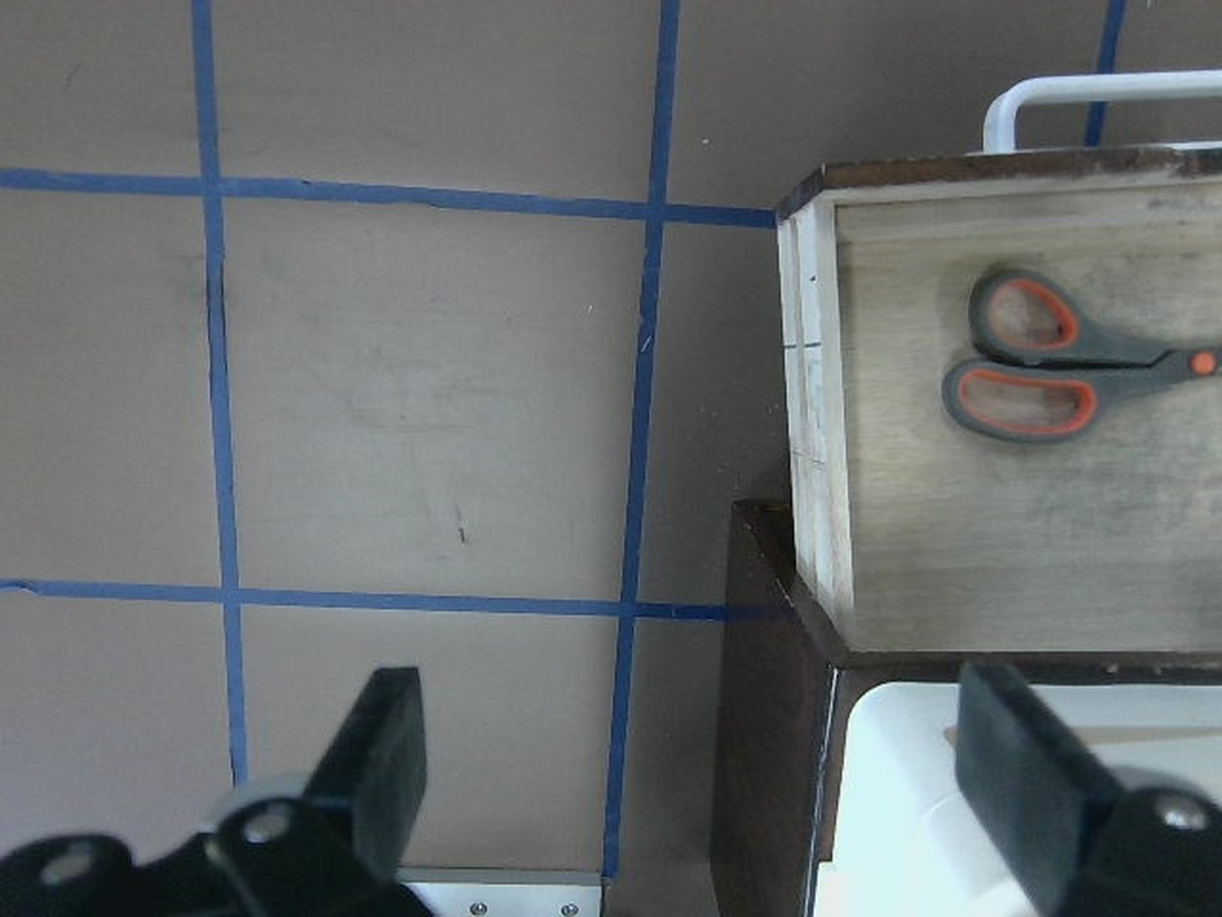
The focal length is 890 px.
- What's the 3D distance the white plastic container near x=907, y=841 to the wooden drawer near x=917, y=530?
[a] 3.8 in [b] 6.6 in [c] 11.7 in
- b
